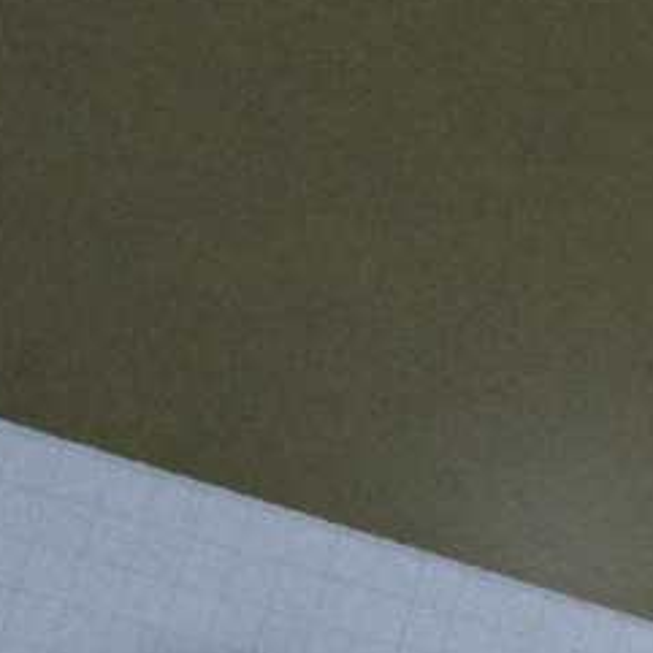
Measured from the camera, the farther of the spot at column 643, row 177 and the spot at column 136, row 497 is the spot at column 643, row 177.
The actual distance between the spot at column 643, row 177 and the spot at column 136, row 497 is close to 84.2 cm.
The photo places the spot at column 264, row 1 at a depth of 98.6 cm.
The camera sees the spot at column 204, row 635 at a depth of 26.7 cm.
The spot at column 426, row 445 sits 99.4 cm from the camera.
